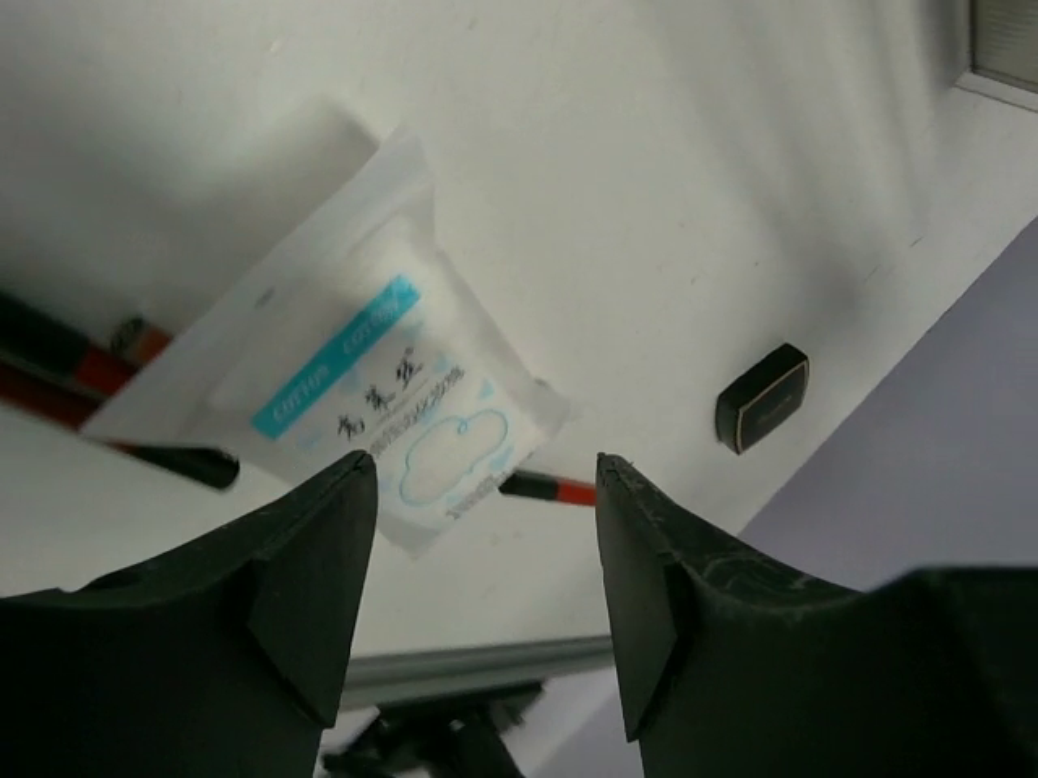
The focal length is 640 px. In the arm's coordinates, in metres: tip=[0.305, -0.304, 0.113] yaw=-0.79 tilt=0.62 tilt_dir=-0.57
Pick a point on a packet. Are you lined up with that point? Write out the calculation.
Packet: at (351, 341)
Where the gripper would land, going straight down: (367, 333)
Gap right in the picture ~ -0.006 m
Gap up in the picture ~ -0.001 m
Picture right, in the arm's axes = (cos(yaw), sin(yaw)) = (cos(-0.79), sin(-0.79)) = (0.704, -0.710)
Picture up, in the arm's axes = (-sin(yaw), cos(yaw)) = (0.710, 0.704)
Move = gap right * picture right + gap up * picture up = -0.006 * (0.704, -0.710) + (-0.001) * (0.710, 0.704) = (-0.005, 0.004) m
New position = tip + move = (0.305, -0.304) + (-0.005, 0.004) = (0.300, -0.300) m
Length of the move = sqrt((-0.005)**2 + 0.004**2) = 0.006 m
Lined up (within 0.02 m)? 0.006 < 0.02, so yes
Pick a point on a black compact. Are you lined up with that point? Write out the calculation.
Black compact: at (766, 396)
Where the gripper would land, going straight down: (367, 333)
Gap right in the picture ~ 0.257 m
Gap up in the picture ~ -0.170 m
Picture right, in the arm's axes = (cos(yaw), sin(yaw)) = (cos(-0.79), sin(-0.79)) = (0.704, -0.710)
Picture up, in the arm's axes = (-sin(yaw), cos(yaw)) = (0.710, 0.704)
Move = gap right * picture right + gap up * picture up = 0.257 * (0.704, -0.710) + (-0.170) * (0.710, 0.704) = (0.060, -0.302) m
New position = tip + move = (0.305, -0.304) + (0.060, -0.302) = (0.365, -0.606) m
Length of the move = sqrt(0.060**2 + (-0.302)**2) = 0.308 m
Lined up (within 0.02 m)? 0.308 >= 0.02, so no
